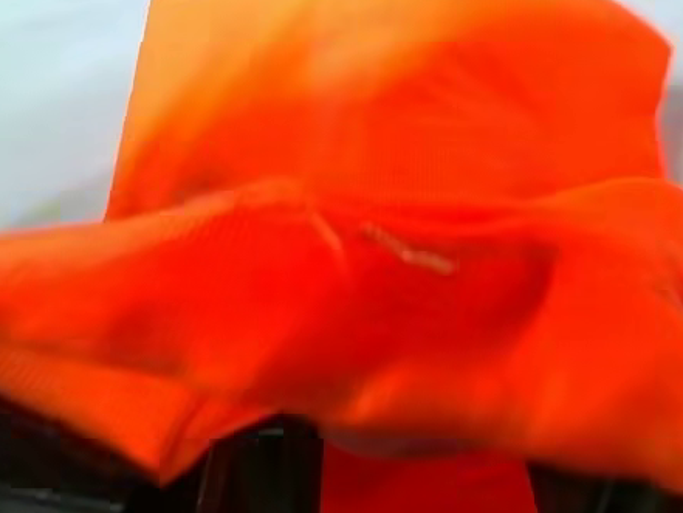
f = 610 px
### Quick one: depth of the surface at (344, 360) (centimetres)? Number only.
7

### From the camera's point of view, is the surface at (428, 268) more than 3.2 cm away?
yes

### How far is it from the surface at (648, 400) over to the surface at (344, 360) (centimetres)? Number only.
3

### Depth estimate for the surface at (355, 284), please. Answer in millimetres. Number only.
66

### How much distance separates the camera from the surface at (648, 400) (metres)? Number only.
0.06

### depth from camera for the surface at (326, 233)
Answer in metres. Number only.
0.07

